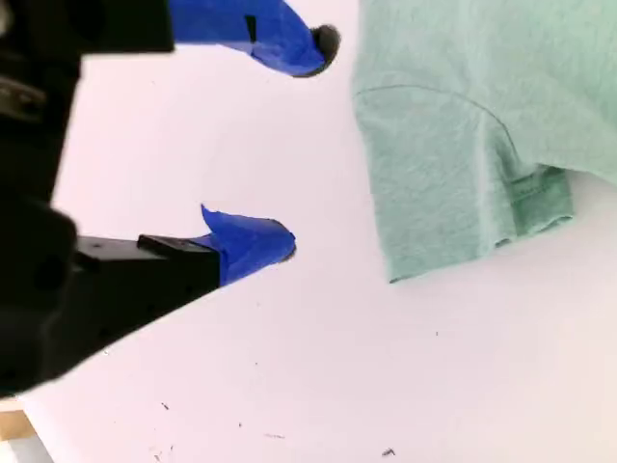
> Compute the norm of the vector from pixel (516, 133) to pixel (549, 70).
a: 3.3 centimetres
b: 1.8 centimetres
a
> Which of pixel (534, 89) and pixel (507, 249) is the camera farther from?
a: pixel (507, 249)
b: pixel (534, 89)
a
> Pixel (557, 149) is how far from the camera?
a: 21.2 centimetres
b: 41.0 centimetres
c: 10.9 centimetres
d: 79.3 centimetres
a
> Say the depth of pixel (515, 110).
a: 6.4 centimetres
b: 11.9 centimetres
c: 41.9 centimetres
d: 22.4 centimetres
d
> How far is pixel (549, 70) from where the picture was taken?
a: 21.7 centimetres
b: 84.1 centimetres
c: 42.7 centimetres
a
